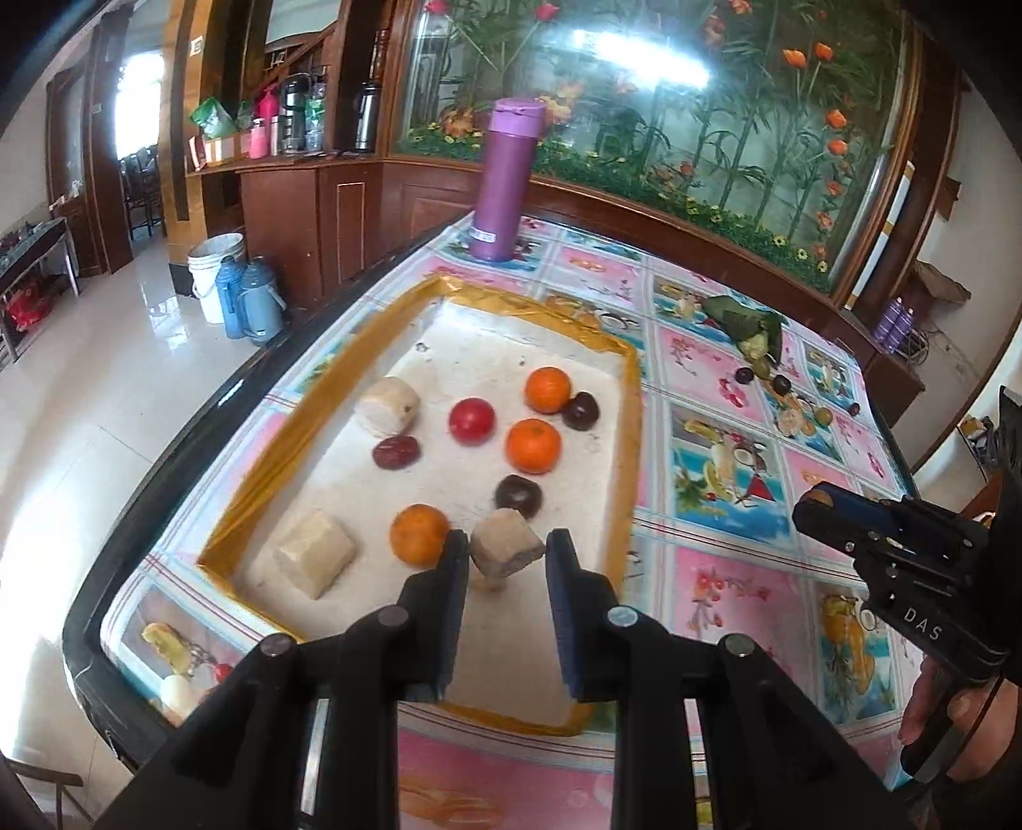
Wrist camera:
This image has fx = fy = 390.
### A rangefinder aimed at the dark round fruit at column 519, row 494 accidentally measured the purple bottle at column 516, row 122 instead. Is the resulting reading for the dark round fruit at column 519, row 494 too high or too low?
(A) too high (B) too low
A

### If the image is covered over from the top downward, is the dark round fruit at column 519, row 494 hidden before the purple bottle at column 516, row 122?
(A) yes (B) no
B

